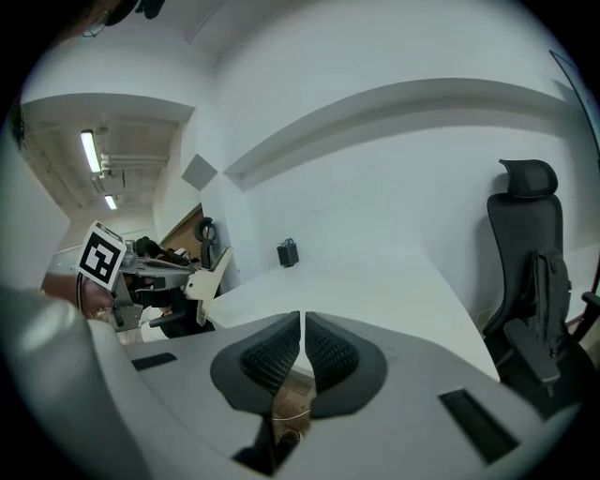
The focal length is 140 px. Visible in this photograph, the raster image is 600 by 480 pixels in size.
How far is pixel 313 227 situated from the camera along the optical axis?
883 mm

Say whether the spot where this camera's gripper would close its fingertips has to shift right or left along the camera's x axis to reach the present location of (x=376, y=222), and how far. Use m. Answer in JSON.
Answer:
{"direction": "right", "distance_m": 0.406}

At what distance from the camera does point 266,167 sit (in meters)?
0.993

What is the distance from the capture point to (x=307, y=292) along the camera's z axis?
0.515m

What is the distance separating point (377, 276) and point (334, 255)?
1.146 feet

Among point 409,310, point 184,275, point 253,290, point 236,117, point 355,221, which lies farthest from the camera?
point 236,117

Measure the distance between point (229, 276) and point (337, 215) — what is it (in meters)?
1.033

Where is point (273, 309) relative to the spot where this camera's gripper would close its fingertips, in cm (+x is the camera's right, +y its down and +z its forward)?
(-8.5, 17.8, 33.3)

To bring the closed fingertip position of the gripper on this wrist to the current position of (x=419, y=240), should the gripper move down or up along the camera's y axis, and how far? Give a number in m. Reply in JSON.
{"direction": "up", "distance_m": 0.053}

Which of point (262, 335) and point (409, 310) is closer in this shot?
point (262, 335)

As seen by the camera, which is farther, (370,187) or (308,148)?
(308,148)

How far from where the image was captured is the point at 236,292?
24.48 inches

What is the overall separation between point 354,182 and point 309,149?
361 mm

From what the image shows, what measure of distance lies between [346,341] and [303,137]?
1038 millimetres

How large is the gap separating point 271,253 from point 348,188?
732 millimetres

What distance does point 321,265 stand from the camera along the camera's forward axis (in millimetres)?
795

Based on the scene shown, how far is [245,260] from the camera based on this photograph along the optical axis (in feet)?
3.723

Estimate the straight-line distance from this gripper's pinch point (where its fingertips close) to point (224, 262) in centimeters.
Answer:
21.6

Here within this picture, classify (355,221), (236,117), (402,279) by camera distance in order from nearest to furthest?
1. (402,279)
2. (355,221)
3. (236,117)

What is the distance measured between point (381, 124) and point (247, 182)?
1046mm

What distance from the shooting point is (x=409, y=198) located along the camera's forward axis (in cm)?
59.1

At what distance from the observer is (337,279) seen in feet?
1.886

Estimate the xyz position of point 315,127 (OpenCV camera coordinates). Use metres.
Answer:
(0.088, -0.682, 0.723)

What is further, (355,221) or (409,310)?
(355,221)

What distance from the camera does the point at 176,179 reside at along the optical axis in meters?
1.874

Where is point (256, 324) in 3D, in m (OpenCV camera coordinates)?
(-0.030, 0.056, 0.084)

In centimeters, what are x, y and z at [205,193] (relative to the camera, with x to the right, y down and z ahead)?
(-90.2, -44.5, 116.0)
